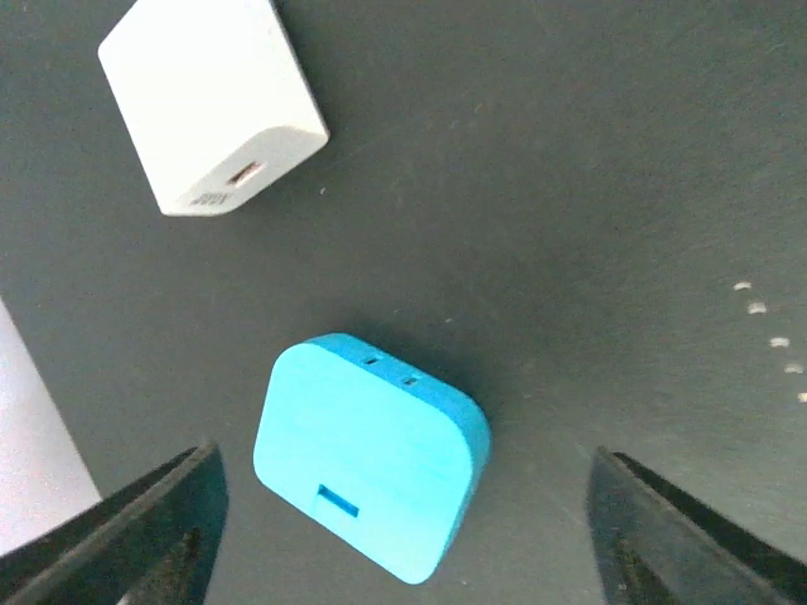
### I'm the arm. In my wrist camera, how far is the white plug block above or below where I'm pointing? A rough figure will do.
Up by 69 millimetres.

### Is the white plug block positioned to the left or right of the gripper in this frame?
Left.

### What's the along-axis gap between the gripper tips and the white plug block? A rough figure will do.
Around 66 millimetres.

